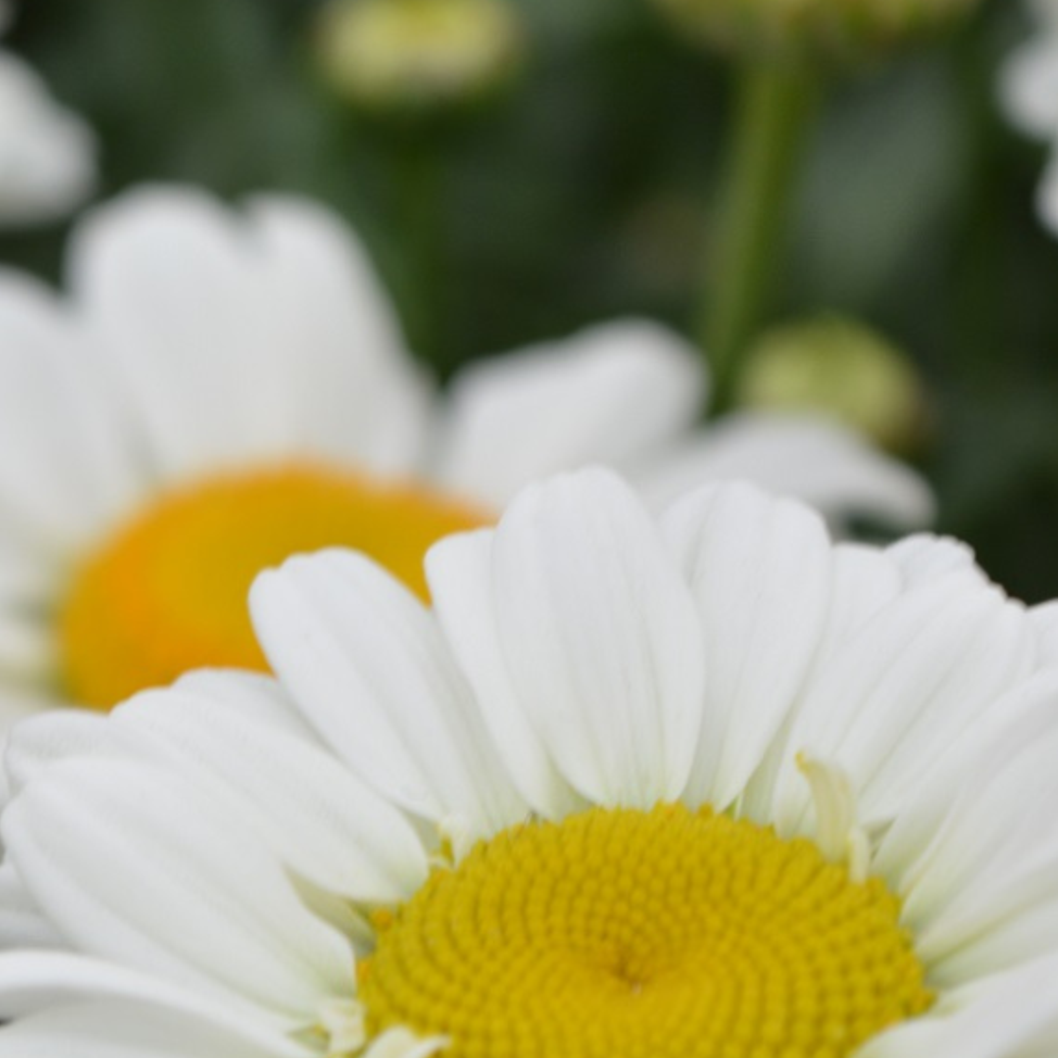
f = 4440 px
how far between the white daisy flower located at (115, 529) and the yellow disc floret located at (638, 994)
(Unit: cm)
About 9 cm.

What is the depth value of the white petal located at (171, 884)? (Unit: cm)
18 cm.

